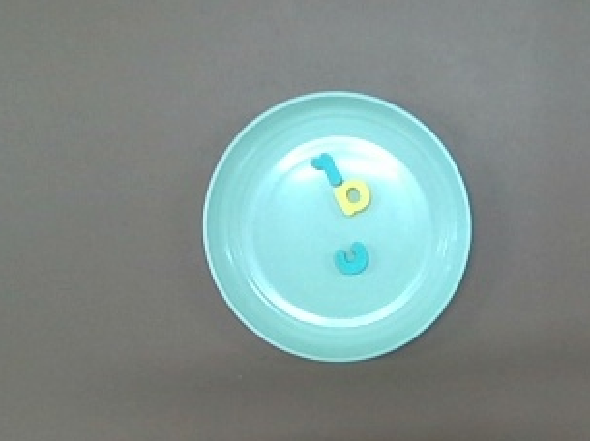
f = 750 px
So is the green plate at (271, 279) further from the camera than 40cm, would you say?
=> yes
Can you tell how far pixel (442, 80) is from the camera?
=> 56.6cm
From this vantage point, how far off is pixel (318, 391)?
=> 58.3cm
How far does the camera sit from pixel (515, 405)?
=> 56.2cm
